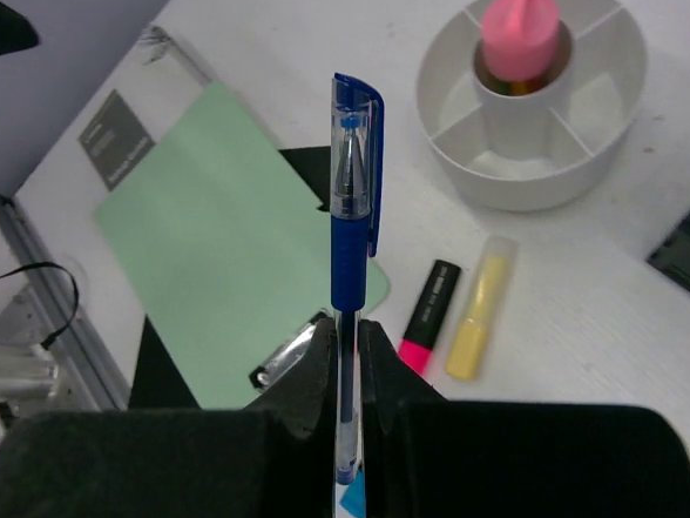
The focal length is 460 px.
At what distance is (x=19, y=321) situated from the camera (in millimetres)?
555

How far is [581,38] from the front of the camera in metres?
0.298

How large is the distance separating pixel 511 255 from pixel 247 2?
0.428m

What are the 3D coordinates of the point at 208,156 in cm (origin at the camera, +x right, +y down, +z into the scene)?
(-14.6, -10.9, 49.5)

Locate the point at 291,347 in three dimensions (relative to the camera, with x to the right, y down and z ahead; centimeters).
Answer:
(-4.8, 8.0, 41.9)

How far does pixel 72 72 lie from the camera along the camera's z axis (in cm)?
62.2

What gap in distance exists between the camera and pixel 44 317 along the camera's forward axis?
1.777 feet

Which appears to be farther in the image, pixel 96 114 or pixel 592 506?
pixel 96 114

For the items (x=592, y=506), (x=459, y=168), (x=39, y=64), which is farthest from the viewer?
(x=39, y=64)

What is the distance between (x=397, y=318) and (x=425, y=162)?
143 mm

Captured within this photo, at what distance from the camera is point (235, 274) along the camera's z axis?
459mm

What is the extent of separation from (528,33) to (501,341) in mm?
222

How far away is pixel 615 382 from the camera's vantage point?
32.8 centimetres

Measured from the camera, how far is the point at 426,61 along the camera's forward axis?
1.107ft

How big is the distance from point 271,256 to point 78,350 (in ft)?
0.856

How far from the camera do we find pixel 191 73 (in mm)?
526

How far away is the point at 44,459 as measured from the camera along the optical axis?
32 mm

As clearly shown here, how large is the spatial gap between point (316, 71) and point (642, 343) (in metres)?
0.390

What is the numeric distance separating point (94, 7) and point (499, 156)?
1.802 feet

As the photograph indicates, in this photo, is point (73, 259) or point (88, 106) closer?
point (73, 259)

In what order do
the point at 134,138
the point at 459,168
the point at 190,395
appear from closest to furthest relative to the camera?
the point at 459,168
the point at 190,395
the point at 134,138

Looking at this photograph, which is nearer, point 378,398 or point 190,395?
point 378,398

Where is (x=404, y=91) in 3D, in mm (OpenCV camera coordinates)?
(57, -161, 441)
